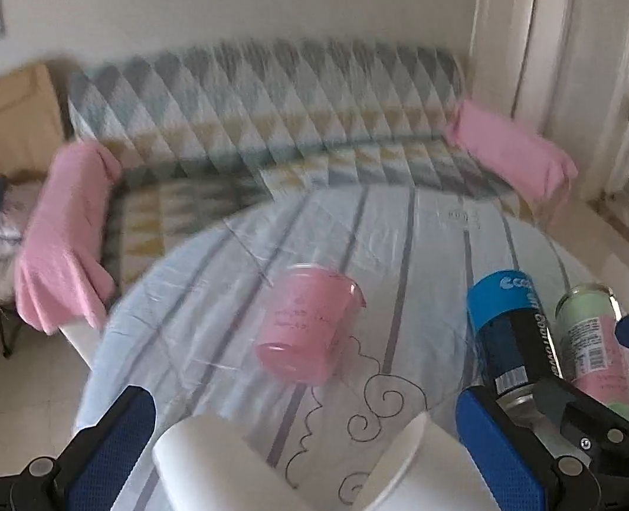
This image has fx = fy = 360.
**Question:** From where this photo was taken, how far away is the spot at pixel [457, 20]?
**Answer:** 1.426 metres

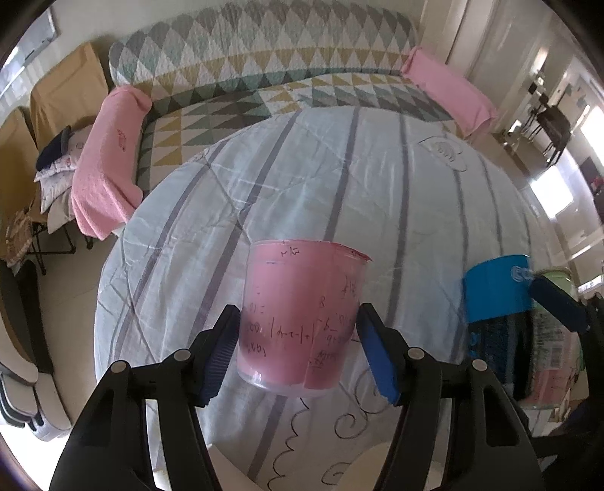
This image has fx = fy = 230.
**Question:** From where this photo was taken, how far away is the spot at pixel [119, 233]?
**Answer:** 0.597 metres

